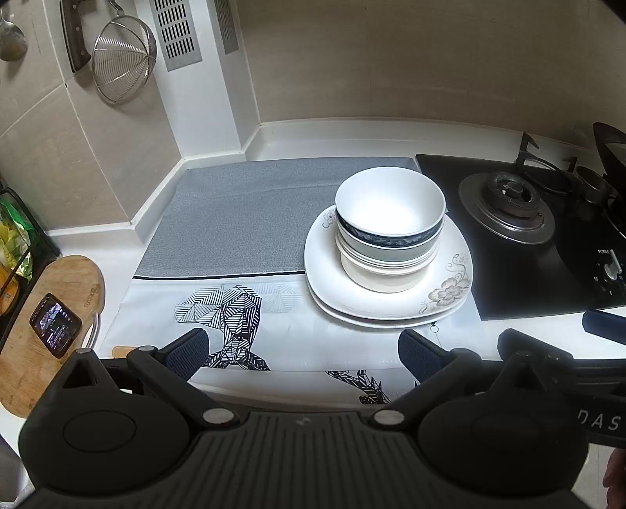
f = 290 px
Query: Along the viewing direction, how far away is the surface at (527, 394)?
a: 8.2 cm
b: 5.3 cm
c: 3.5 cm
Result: b
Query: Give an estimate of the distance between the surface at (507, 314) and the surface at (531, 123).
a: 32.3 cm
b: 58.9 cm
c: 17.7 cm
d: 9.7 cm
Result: b
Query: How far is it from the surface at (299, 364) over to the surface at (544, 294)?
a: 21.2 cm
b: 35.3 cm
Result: b
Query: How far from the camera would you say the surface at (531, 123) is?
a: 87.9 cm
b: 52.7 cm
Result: b
